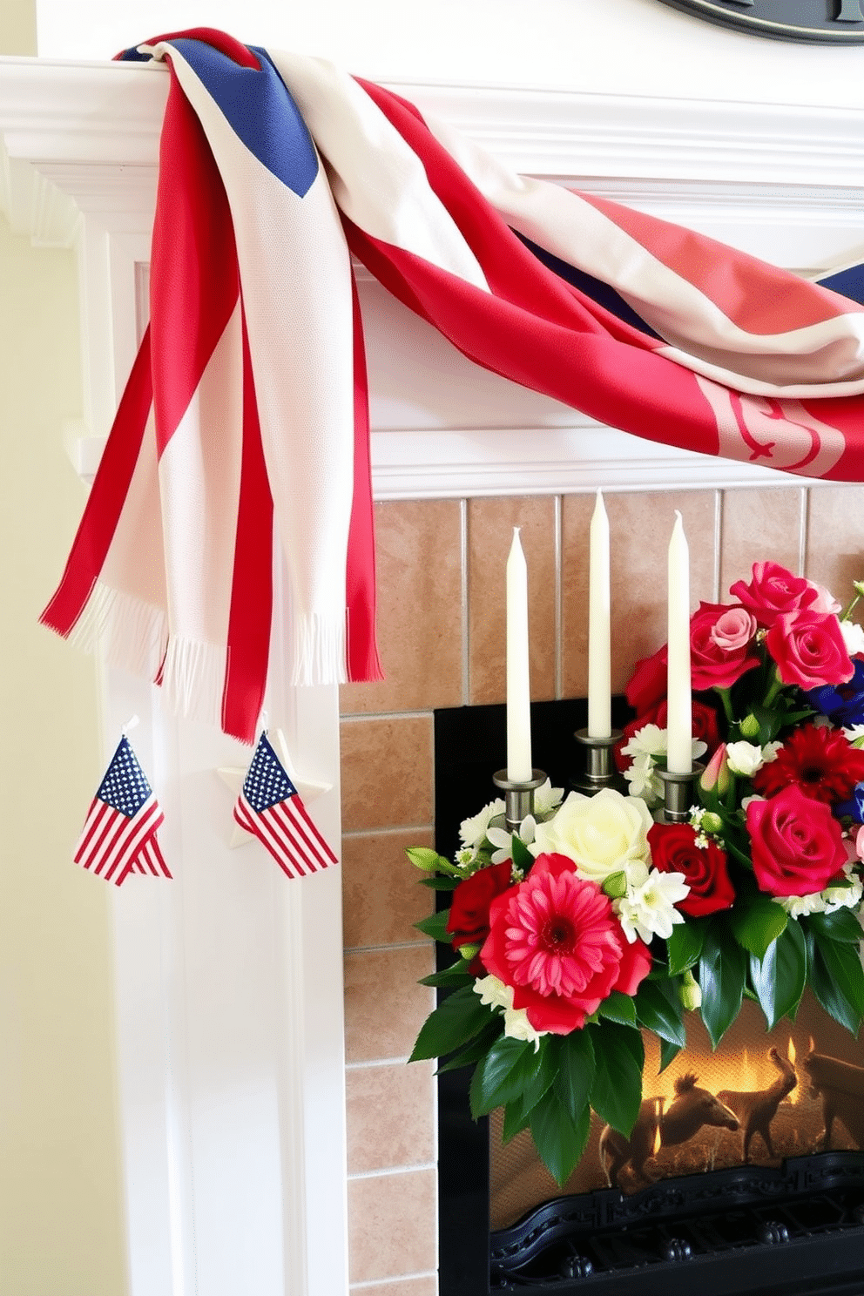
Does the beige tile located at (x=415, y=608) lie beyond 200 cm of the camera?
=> nope
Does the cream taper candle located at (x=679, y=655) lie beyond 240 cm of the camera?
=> nope
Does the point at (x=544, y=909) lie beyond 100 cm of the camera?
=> yep
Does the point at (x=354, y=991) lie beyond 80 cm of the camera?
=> yep
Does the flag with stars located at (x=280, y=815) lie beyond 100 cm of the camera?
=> yep
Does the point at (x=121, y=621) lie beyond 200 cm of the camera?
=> nope
